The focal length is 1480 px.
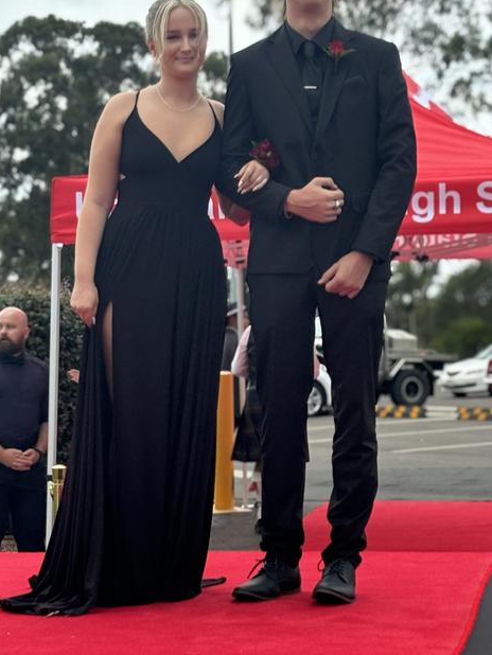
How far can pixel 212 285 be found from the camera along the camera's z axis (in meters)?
4.46

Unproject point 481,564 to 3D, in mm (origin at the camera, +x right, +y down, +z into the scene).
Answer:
(740, 744, 4634)

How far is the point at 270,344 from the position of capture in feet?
14.1

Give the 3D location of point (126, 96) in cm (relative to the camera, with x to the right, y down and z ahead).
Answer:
(-37, -71, 453)

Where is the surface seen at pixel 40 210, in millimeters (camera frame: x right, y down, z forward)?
(-6037, -3449, 43619)

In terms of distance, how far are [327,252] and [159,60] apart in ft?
2.60

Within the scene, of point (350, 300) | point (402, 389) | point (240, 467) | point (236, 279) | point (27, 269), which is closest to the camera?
point (350, 300)

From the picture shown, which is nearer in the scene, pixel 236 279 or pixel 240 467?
pixel 236 279

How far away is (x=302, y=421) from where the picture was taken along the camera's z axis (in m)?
4.36

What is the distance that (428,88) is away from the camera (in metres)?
37.3

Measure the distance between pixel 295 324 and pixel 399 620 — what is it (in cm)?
92

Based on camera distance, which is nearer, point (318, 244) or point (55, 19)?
point (318, 244)

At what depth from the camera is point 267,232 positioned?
4334 mm

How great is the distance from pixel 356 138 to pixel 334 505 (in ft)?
3.52

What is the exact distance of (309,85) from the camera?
4383mm

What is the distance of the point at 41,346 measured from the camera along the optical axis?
30.8 feet

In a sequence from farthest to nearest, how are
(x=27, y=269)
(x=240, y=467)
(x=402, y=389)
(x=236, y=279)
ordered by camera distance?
1. (x=27, y=269)
2. (x=402, y=389)
3. (x=240, y=467)
4. (x=236, y=279)

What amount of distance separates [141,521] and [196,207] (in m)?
0.95

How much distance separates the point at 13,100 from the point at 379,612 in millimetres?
41307

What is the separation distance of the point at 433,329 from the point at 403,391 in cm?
5214

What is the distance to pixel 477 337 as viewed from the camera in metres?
65.0

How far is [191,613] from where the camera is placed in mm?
4052

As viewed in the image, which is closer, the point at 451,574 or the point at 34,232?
the point at 451,574
